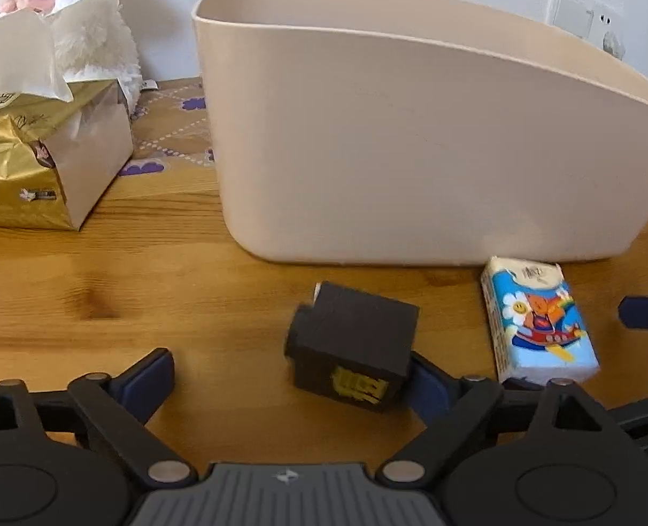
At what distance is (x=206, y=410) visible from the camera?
0.469ft

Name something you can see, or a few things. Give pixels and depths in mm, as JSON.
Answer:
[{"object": "tabletop", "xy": [73, 296], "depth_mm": 173}, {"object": "black box", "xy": [354, 347], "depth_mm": 130}, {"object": "tall bin", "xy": [421, 152], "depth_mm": 142}]

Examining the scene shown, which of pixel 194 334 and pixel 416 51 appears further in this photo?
pixel 194 334

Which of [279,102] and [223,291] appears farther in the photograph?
[223,291]

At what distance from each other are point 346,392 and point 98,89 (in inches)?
9.21

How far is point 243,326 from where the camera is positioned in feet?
0.568

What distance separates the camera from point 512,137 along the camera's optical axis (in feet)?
0.447

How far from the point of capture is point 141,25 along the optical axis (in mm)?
336

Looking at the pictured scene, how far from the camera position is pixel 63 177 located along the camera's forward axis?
0.184 m

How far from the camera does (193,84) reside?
379mm

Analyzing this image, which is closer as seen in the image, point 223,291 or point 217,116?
point 217,116

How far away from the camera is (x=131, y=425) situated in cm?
7.1

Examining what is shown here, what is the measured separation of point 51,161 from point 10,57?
0.075 meters

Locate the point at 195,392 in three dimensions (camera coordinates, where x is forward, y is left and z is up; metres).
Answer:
(0.148, 0.051, -0.052)

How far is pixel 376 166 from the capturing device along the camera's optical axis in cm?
14.7

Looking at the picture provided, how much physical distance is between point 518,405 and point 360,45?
0.111m

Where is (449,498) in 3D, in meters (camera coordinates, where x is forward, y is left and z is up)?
(0.053, -0.021, -0.037)

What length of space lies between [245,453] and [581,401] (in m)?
0.113
